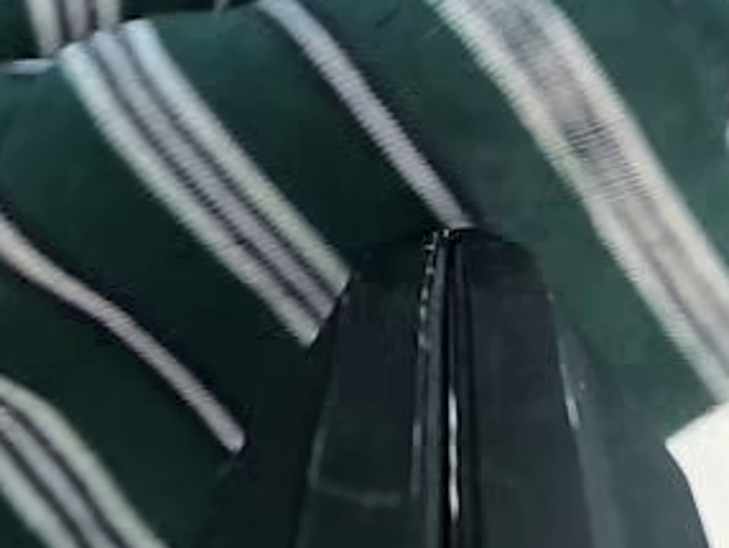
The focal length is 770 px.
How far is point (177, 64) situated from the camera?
0.093m

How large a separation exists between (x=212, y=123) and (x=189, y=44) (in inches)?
0.41

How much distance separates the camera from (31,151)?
0.091 meters

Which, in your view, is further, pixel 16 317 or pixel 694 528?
pixel 16 317

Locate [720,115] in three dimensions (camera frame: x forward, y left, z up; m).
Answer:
(0.109, -0.052, 0.023)

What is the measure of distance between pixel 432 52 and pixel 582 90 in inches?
0.83

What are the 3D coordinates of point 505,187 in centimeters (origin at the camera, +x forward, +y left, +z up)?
(9.8, -1.8, 1.1)

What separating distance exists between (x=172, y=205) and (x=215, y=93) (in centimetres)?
1.4

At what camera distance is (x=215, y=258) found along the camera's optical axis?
95mm

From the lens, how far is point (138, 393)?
99mm

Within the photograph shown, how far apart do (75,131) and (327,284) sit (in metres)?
0.034

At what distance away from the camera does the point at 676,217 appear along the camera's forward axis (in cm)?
10.4

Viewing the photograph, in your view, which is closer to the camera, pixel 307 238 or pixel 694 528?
pixel 694 528

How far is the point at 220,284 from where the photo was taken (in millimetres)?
96

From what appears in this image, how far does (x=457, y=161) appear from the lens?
0.096 metres

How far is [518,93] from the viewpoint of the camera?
0.096m

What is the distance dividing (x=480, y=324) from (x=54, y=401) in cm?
5.6

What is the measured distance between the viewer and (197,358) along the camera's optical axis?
9.8 centimetres

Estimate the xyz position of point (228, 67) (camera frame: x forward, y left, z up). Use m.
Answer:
(0.093, 0.016, 0.025)

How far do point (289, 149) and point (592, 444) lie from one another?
5.1cm
